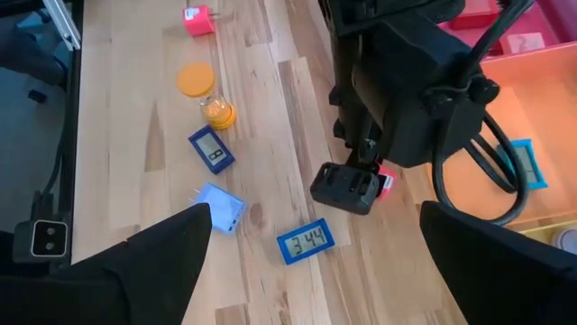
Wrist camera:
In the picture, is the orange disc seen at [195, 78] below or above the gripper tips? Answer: above
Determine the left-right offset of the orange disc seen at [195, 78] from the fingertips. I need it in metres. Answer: left: 0.123 metres
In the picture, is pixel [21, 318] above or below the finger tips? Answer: below
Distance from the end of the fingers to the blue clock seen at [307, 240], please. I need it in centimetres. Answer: 25.1 centimetres
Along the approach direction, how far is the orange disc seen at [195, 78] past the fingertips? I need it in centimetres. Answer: 24.8 centimetres
